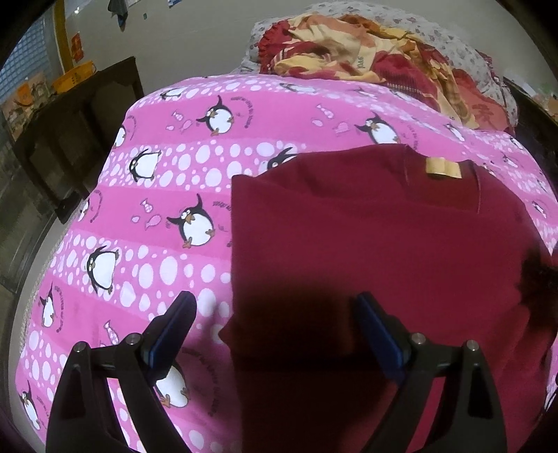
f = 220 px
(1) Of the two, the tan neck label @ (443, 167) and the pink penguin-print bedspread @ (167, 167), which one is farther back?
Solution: the pink penguin-print bedspread
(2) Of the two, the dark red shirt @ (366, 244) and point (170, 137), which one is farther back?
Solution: point (170, 137)
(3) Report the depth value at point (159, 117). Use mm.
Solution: about 241 mm
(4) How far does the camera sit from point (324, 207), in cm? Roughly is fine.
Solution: about 18 cm
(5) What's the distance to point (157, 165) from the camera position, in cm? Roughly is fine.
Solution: about 23 cm
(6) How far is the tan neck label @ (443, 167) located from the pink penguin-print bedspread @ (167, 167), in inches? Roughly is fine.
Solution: about 12 in
